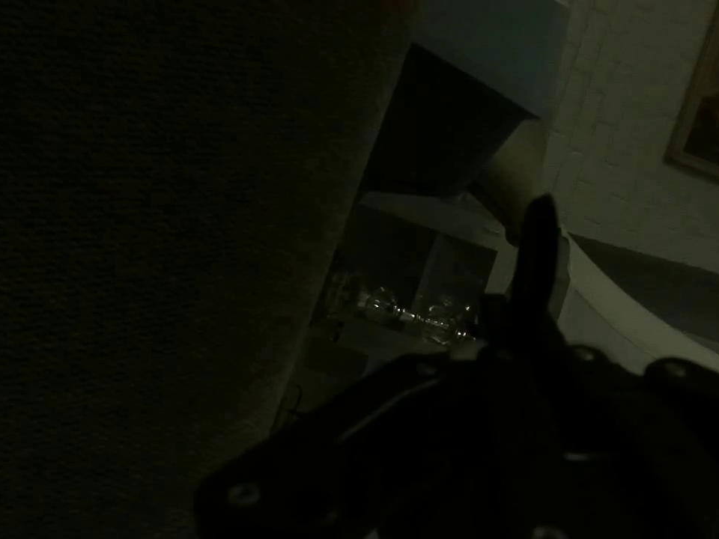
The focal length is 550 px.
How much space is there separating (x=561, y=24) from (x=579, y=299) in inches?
18.86

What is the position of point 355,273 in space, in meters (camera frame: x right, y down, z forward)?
(-0.006, 0.008, 1.033)

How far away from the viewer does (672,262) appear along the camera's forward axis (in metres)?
1.854

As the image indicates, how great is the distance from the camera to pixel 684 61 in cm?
179.4

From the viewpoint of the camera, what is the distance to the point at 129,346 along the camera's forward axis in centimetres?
21.8

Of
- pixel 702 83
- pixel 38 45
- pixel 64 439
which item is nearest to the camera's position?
pixel 38 45

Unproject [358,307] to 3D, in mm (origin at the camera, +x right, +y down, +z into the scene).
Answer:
(-1, 70, 1023)

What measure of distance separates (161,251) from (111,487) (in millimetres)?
96

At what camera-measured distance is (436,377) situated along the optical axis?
11.7 cm

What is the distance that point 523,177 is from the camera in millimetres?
1301

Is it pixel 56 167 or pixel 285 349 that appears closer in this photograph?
pixel 56 167

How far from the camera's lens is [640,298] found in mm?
1954

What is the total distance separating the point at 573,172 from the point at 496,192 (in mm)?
686

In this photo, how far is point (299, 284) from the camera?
0.276m

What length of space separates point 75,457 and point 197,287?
76 millimetres

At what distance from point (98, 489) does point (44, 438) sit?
3.1cm

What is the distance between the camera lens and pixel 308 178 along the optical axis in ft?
0.853

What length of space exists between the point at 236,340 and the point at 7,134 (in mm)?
113

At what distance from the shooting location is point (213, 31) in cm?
21.0

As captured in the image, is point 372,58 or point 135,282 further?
point 372,58

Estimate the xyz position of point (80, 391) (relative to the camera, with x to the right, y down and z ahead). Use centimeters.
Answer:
(-10.2, 4.5, 21.2)

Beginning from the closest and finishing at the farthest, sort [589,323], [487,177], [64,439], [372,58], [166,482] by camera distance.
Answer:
[64,439] → [166,482] → [372,58] → [589,323] → [487,177]

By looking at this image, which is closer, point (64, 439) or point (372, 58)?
point (64, 439)
